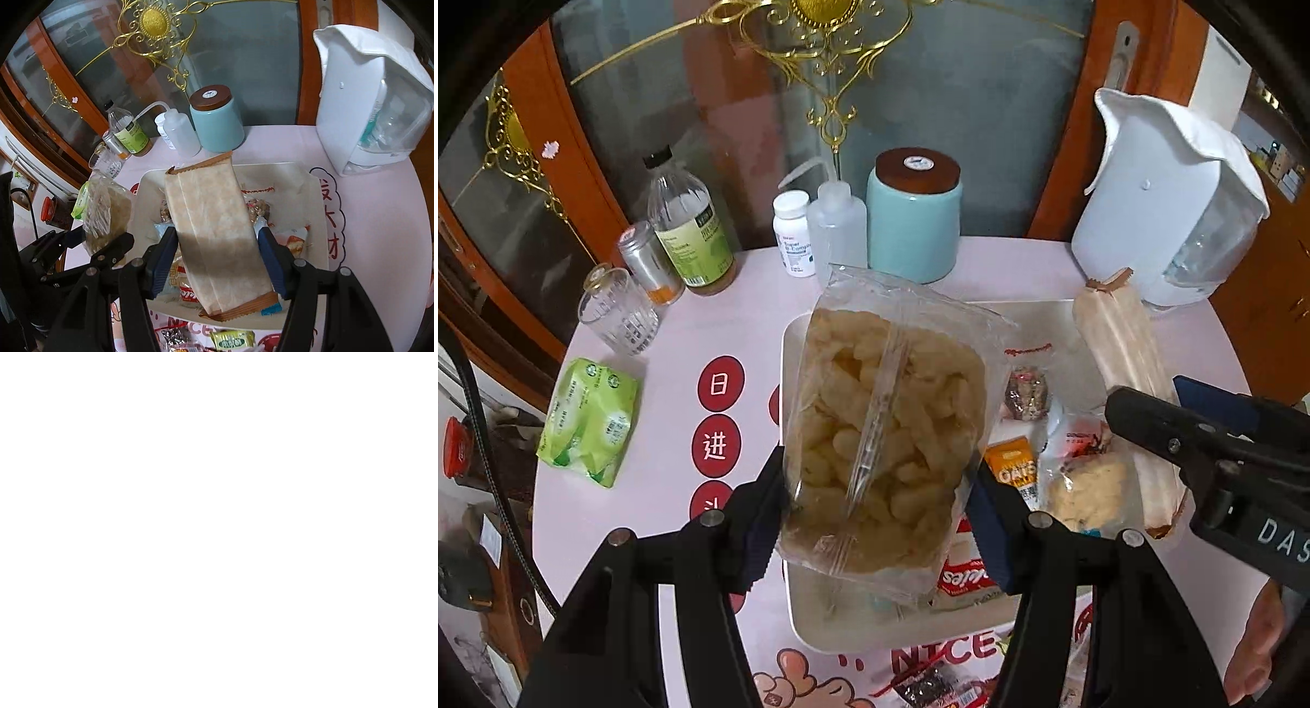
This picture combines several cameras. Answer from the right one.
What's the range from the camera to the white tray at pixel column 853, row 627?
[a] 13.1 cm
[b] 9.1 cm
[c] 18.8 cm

[c] 18.8 cm

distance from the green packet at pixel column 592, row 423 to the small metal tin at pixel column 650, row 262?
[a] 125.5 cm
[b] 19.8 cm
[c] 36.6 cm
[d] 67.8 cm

[b] 19.8 cm

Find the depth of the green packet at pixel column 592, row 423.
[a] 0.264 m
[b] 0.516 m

[a] 0.264 m

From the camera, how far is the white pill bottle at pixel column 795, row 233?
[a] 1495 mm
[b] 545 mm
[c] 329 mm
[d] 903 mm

[c] 329 mm

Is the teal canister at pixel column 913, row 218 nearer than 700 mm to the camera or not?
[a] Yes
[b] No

[a] Yes

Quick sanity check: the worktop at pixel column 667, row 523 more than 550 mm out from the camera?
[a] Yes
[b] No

[b] No

